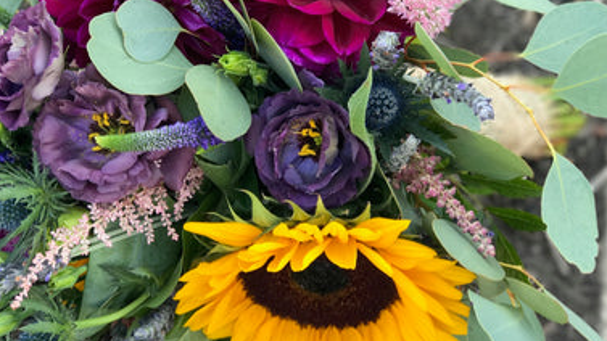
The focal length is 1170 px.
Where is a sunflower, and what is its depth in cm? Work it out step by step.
Location: (327, 301)
Edge pixels: (179, 291), (466, 317)
Size in pixels = sqrt((466 - 179)^2 + (317 - 291)^2) = 288 px
Real size ≈ 12.8 cm
Distance = focal length * real size / size in pixels = 1170 * 12.8 / 288 = 52.0 cm
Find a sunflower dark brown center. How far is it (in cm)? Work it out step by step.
Location: (322, 293)
Edge pixels: (243, 287), (398, 295)
Size in pixels = sqrt((398 - 243)^2 + (295 - 287)^2) = 155 px
Real size ≈ 7.0 cm
Distance = focal length * real size / size in pixels = 1170 * 7.0 / 155 = 52.8 cm
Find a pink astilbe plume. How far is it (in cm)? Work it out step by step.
Location: (105, 216)
Edge pixels: (18, 279), (202, 180)
Size in pixels = sqrt((202 - 18)^2 + (279 - 180)^2) = 209 px
Real size ≈ 9.1 cm
Distance = focal length * real size / size in pixels = 1170 * 9.1 / 209 = 50.9 cm
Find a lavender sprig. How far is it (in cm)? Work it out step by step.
Location: (456, 94)
Edge pixels: (422, 79), (495, 115)
Size in pixels = sqrt((495 - 422)^2 + (115 - 79)^2) = 81 px
Real size ≈ 3.2 cm
Distance = focal length * real size / size in pixels = 1170 * 3.2 / 81 = 46.2 cm
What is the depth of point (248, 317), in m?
0.522
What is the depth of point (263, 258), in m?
0.477
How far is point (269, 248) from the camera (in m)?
0.470
